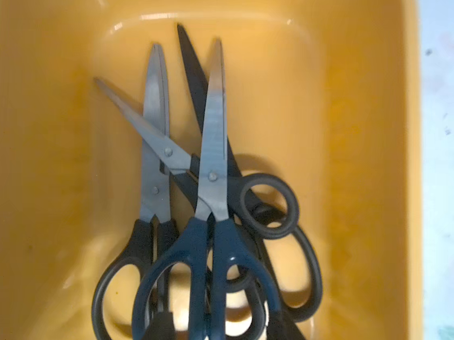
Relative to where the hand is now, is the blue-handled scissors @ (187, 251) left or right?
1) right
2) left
2
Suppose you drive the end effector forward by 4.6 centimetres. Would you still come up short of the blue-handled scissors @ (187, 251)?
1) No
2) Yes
1
